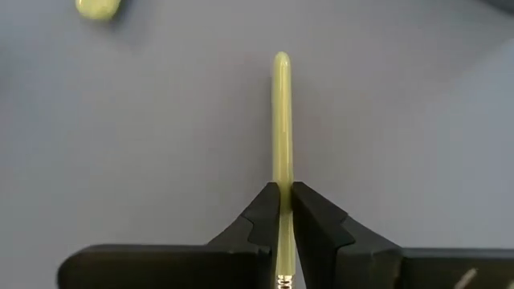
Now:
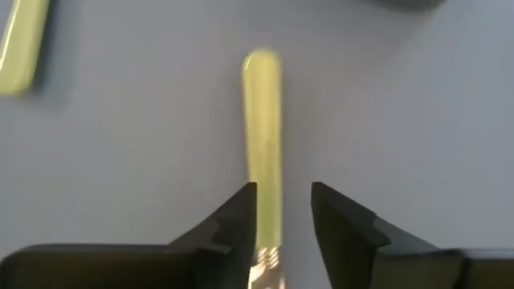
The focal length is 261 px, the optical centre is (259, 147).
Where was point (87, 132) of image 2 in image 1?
[165, 74]
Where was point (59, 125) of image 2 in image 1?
[136, 61]
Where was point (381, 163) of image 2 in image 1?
[455, 158]
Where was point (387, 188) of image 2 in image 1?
[458, 183]
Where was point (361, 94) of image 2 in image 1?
[446, 87]
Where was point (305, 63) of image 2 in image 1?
[396, 47]
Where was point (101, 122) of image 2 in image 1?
[181, 66]
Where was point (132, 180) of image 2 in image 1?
[206, 131]
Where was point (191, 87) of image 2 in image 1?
[280, 48]
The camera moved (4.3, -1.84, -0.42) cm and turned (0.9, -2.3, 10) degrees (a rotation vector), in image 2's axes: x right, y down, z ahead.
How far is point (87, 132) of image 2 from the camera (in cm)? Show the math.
Same point in image 1: (165, 74)
Lens distortion: small
Corrected for the turn = (165, 74) rotated by (-0.9, 2.3, -10) degrees = (166, 96)
Disparity in x = 166 − 87 = 79 px
Pixels from centre = 166 − 259 = -93 px
Depth = (focal length × move right − pixels from centre × move ahead) ÷ disparity = (261 × 4.3 − (-93) × (-0.42)) ÷ 79 = (1122.3 − 39.06) ÷ 79 = 1083.24 ÷ 79 = 13.7 cm
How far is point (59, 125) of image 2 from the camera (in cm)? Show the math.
Same point in image 1: (136, 61)
Lens distortion: small
Corrected for the turn = (136, 61) rotated by (-0.9, 2.3, -10) degrees = (137, 88)
Disparity in x = 137 − 59 = 78 px
Pixels from centre = 137 − 259 = -122 px
Depth = (focal length × move right − pixels from centre × move ahead) ÷ disparity = (261 × 4.3 − (-122) × (-0.42)) ÷ 78 = (1122.3 − 51.24) ÷ 78 = 1071.06 ÷ 78 = 13.7 cm
